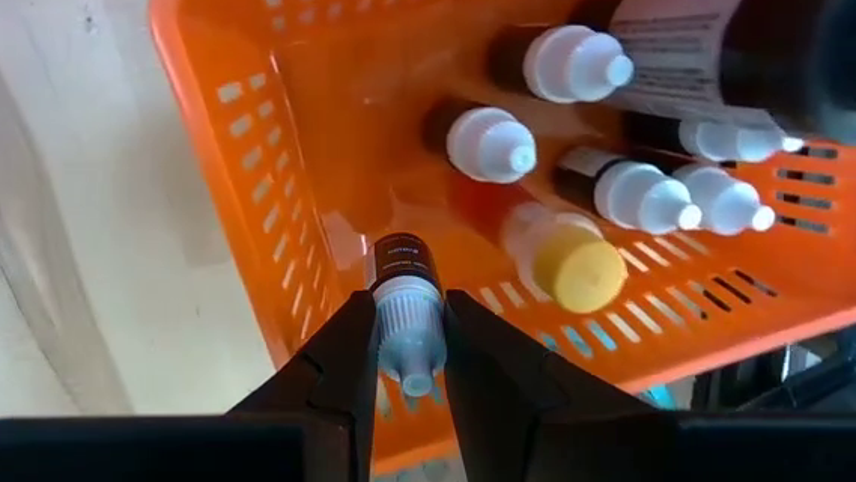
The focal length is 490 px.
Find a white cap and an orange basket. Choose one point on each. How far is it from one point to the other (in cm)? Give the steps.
White cap: at (576, 65), depth: about 10.4 cm
Orange basket: at (316, 53), depth: about 13.5 cm
Offset across the image: about 6.1 cm
Depth offset = 13.5 - 10.4 = 3.1 cm
Distance = sqrt(offset across the image^2 + depth offset^2) = sqrt(6.1^2 + 3.1^2) = 6.8 cm
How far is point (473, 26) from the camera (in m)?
0.138
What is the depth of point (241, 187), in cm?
9.6
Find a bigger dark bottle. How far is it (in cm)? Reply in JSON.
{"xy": [733, 32], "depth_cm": 8.7}
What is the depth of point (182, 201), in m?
0.144
